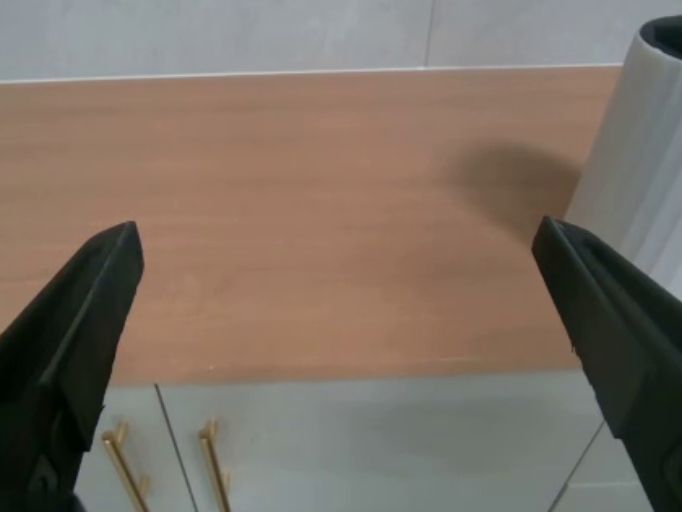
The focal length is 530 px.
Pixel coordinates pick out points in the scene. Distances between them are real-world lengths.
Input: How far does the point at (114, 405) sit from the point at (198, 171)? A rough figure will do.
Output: They're about 31 cm apart.
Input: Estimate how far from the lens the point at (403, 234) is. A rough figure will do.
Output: The point at (403, 234) sits about 53 cm away.
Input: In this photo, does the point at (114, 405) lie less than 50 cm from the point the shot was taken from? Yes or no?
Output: yes
